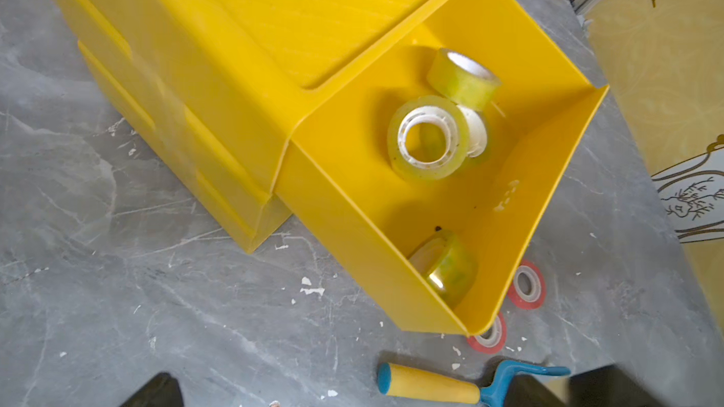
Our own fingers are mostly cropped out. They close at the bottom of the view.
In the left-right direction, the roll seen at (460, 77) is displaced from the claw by 7.9 centimetres right.
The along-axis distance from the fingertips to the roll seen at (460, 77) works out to 16.9 centimetres.
